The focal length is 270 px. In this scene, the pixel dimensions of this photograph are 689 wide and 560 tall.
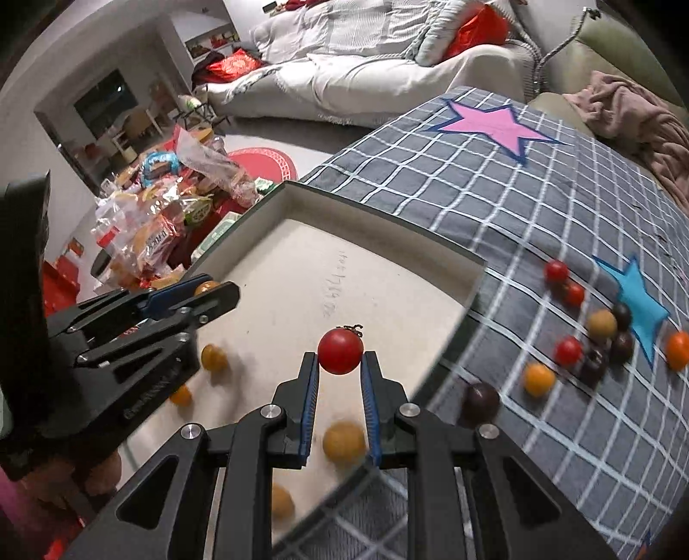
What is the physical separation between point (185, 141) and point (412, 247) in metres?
0.602

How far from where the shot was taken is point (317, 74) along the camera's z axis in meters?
1.018

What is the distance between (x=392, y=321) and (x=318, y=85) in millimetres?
1369

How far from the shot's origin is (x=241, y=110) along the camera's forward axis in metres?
1.686

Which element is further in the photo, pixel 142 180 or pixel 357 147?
pixel 142 180

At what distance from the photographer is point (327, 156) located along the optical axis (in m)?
1.317

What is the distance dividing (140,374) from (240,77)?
2.532 m

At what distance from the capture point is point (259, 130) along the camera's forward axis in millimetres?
1796

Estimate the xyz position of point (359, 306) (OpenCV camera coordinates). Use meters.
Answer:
(0.016, 0.009, 0.197)

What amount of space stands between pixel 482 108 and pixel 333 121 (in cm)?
106.3

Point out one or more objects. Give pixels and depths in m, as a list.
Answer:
- tray [388, 224]: 0.203 m
- checked blanket [538, 207]: 0.208 m
- red cherry tomato [340, 351]: 0.116 m

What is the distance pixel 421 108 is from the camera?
1.134ft

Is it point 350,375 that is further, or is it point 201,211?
point 201,211

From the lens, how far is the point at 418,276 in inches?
7.83

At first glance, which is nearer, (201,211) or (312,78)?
(201,211)

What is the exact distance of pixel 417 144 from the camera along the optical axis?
29.7 centimetres

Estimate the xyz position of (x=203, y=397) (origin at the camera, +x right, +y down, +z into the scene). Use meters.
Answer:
(-0.110, 0.085, 0.186)

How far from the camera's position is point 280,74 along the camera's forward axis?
118.0cm
